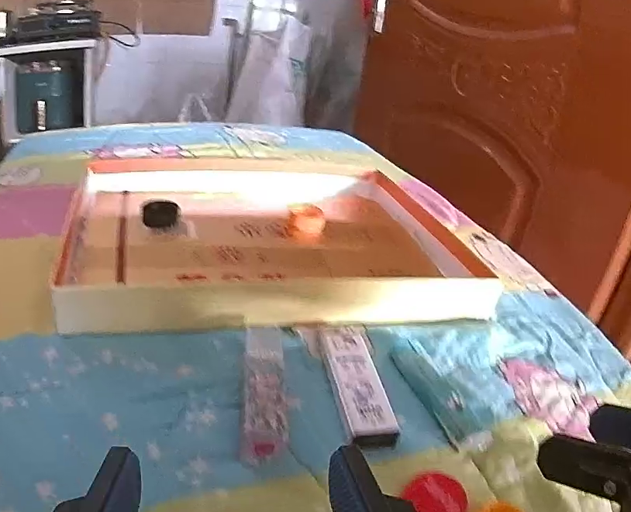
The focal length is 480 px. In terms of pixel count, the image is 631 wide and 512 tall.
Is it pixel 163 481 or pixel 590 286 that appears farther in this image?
pixel 590 286

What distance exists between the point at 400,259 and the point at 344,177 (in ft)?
0.477

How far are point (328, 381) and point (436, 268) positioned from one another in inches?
7.26

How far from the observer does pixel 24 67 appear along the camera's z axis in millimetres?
1452

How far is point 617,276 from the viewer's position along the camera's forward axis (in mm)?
630

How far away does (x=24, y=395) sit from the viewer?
195mm

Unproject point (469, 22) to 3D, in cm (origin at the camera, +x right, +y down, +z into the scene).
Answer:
(31.8, -47.0, 83.7)

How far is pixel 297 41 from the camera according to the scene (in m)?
1.500

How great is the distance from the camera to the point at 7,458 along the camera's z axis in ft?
0.526

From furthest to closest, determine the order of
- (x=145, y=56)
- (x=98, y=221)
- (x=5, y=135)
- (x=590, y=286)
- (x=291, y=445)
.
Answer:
(x=145, y=56)
(x=5, y=135)
(x=590, y=286)
(x=98, y=221)
(x=291, y=445)

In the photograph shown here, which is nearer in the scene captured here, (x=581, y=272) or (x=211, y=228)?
(x=211, y=228)

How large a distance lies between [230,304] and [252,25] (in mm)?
2143

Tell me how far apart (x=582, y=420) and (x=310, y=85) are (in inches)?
69.19

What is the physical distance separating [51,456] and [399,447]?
0.165 meters

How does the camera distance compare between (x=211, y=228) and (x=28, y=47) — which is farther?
(x=28, y=47)

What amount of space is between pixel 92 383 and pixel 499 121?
0.805m

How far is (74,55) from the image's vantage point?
4.888ft

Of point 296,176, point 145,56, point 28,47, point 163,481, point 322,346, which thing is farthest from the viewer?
point 145,56

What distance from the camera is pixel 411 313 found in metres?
0.314

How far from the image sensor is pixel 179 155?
0.562m

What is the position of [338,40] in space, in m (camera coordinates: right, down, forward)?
(0.115, -0.853, 1.749)

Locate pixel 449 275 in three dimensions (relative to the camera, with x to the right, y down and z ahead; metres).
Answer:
(0.112, 0.013, 0.385)

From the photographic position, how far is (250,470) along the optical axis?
0.191m
